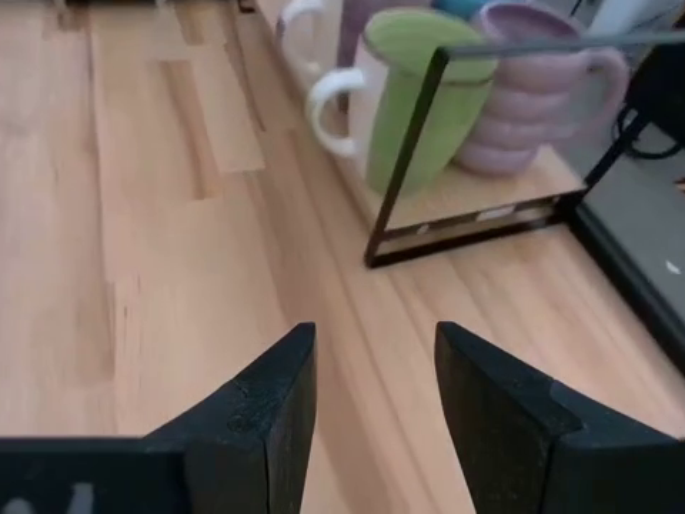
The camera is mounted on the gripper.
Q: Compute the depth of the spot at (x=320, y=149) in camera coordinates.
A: 43.3 centimetres.
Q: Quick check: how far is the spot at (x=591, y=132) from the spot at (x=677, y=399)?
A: 21.3 centimetres.
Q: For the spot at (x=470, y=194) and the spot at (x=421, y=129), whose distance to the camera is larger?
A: The spot at (x=470, y=194).
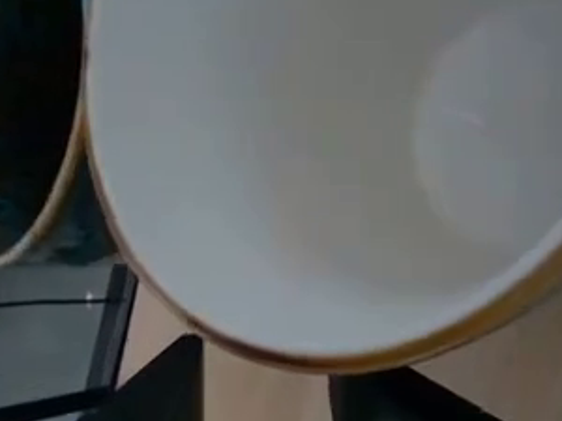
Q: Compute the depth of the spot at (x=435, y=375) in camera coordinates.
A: 19.6 centimetres.
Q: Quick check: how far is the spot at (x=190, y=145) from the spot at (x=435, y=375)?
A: 12.4 centimetres.
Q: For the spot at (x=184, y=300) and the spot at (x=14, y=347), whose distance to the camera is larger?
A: The spot at (x=14, y=347).
